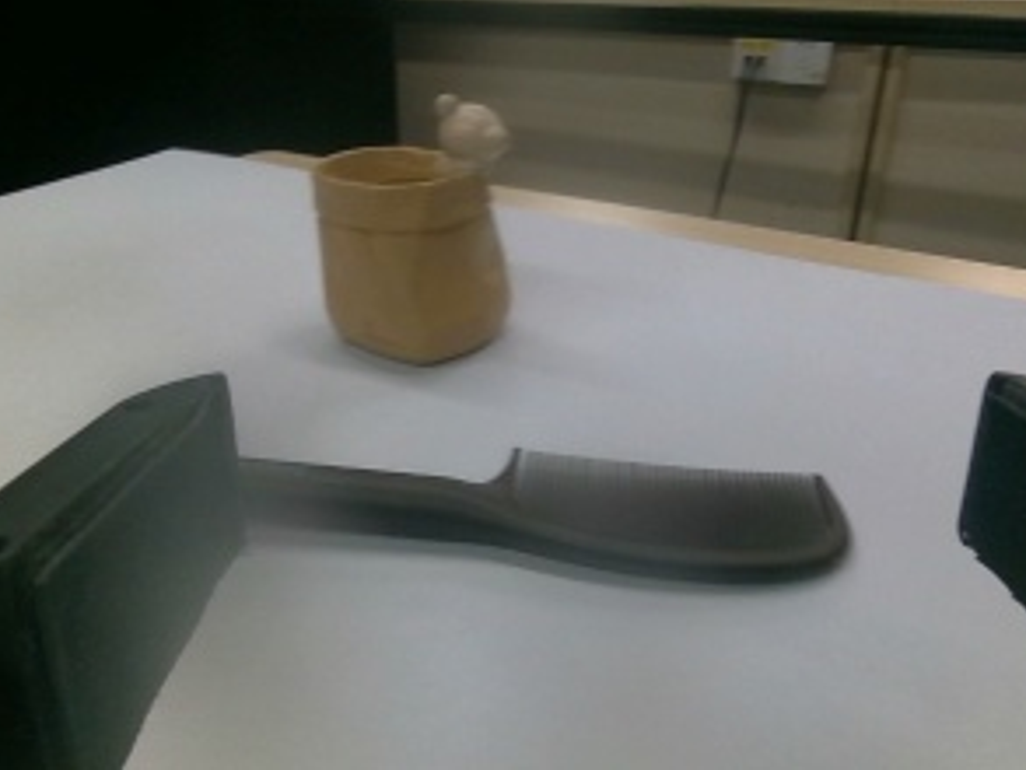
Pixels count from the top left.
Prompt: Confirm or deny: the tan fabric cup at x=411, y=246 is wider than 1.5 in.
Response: yes

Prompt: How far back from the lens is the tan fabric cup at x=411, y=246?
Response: The camera is 12.0 in from the tan fabric cup at x=411, y=246.

